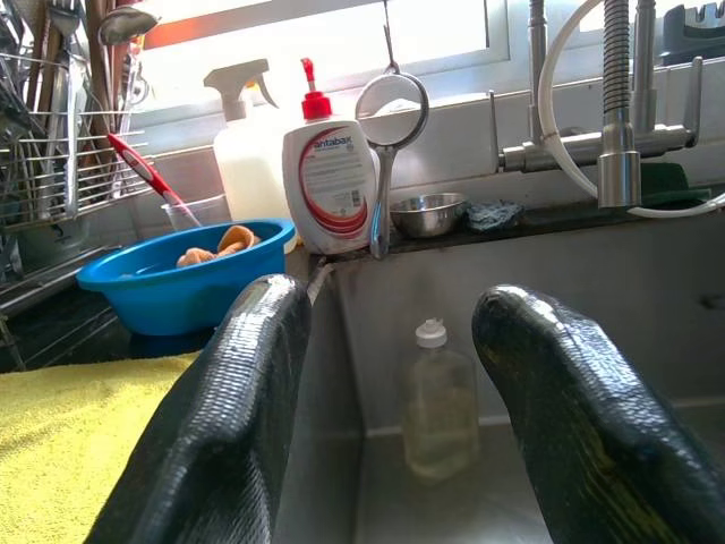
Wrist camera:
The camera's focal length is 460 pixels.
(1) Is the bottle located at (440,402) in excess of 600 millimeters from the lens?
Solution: no
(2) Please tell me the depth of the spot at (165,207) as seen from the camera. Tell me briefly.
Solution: 500 millimeters, roughly.
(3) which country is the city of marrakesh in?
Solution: marrakesh is in morocco.
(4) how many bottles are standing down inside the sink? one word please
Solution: one
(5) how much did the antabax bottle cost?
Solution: can't tell from the photo
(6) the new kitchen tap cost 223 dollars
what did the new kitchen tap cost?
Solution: 223 dollars
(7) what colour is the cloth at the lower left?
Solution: yellow
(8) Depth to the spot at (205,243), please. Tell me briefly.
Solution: About 434 millimeters from the camera.
